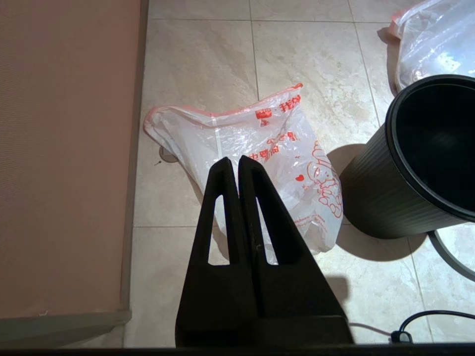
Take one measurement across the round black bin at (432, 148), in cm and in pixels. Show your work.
Actual span ≈ 25.0 cm
Endpoints: (423, 78), (442, 227)
Span in the image = √((442 − 423)² + (227 − 78)²) = 150 px
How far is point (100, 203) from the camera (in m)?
0.491
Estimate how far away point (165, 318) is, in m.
0.631
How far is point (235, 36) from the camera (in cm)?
94.9
